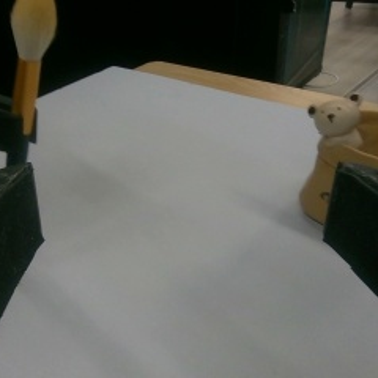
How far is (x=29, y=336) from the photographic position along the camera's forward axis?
228 mm

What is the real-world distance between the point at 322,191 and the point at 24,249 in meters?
0.238

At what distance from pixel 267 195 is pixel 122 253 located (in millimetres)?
142

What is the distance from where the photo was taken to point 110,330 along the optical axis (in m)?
0.228

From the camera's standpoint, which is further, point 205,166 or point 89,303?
point 205,166

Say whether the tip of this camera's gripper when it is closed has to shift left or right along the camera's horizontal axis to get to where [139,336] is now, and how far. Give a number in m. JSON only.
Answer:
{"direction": "left", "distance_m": 0.032}

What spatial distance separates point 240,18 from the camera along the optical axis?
4.507ft

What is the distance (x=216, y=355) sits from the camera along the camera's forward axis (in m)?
0.212

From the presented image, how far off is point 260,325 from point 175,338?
0.056m

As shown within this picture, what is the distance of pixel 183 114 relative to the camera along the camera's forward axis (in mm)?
472

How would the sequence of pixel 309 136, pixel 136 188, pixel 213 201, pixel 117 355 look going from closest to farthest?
pixel 117 355, pixel 213 201, pixel 136 188, pixel 309 136

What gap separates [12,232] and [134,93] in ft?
1.630

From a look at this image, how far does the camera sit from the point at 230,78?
0.610m

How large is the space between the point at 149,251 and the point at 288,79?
5.761ft

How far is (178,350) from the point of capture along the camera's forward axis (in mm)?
215

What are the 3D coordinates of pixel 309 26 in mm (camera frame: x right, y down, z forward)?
(624, -851, 1838)

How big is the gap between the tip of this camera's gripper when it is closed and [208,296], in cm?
15.0

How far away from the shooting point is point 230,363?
208 millimetres

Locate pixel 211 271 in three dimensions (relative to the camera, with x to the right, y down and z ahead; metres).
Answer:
(0.017, 0.062, 0.261)

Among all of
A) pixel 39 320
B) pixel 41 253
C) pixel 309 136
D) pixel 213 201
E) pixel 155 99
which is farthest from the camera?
pixel 155 99

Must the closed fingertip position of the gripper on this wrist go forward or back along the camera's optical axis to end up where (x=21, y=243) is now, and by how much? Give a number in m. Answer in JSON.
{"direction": "back", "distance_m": 0.033}

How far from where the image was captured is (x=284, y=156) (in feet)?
1.222

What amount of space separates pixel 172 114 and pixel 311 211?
0.255 m

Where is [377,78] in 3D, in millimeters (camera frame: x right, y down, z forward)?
(1130, -671, 2163)

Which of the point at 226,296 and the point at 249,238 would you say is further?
the point at 249,238

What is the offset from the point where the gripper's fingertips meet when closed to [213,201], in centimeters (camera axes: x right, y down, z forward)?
(2.4, 0.5, 21.2)

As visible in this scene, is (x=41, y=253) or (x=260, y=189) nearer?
(x=41, y=253)
